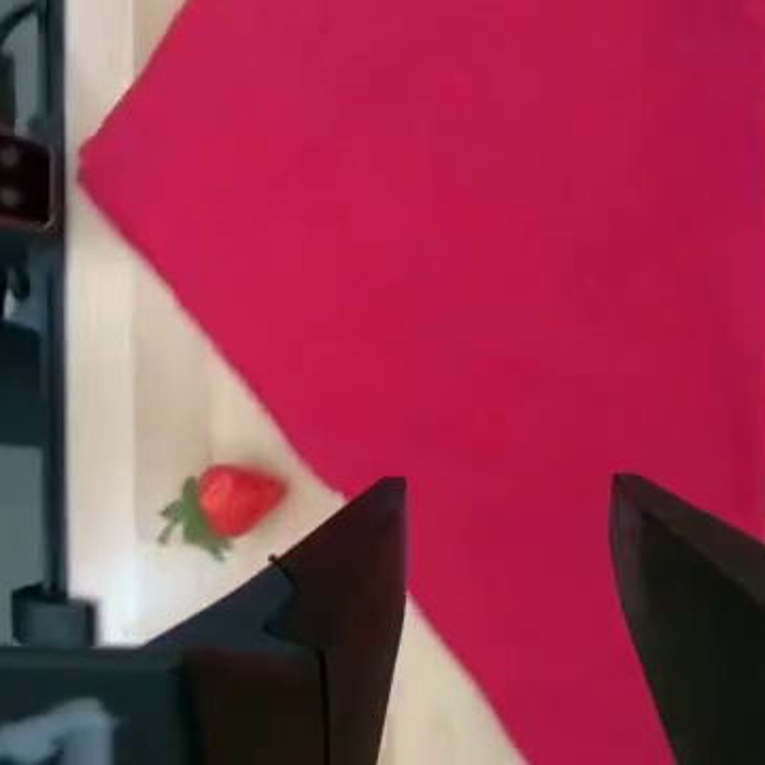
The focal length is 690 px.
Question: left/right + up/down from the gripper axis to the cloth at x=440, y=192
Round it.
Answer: About 1 cm left and 3 cm up.

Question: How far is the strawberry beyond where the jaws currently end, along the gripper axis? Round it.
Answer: I'd say 15 cm.

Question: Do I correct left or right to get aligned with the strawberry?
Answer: Hmm, left.

